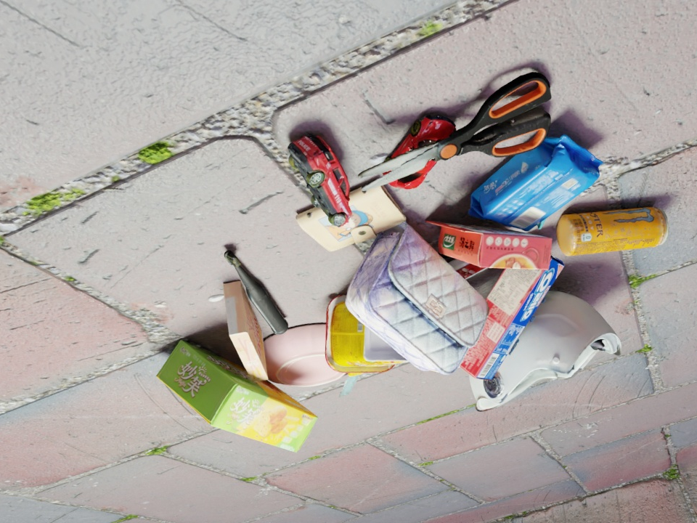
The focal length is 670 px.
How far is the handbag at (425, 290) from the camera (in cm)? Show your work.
Edges: (364, 255), (474, 344)
Actual span across the line of sight: about 18.7 cm
Span in pixels = sqrt((474 - 364)^2 + (344 - 255)^2) = 141 px
Depth = focal length * actual span / span in pixels = 670 * 18.7 / 141 = 88.9 cm
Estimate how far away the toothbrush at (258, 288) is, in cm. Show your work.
Edges: (226, 249), (285, 332)
Actual span across the line of sight: about 14.1 cm
Span in pixels = sqrt((285 - 226)^2 + (332 - 249)^2) = 102 px
Depth = focal length * actual span / span in pixels = 670 * 14.1 / 102 = 92.6 cm
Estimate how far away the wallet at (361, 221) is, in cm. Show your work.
Edges: (309, 235), (395, 201)
Actual span across the line of sight: about 11.5 cm
Span in pixels = sqrt((395 - 309)^2 + (235 - 201)^2) = 92 px
Depth = focal length * actual span / span in pixels = 670 * 11.5 / 92 = 83.8 cm
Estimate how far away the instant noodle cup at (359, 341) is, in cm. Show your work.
Edges: (330, 300), (393, 367)
Actual span across the line of sight: about 13.2 cm
Span in pixels = sqrt((393 - 330)^2 + (367 - 300)^2) = 92 px
Depth = focal length * actual span / span in pixels = 670 * 13.2 / 92 = 96.1 cm
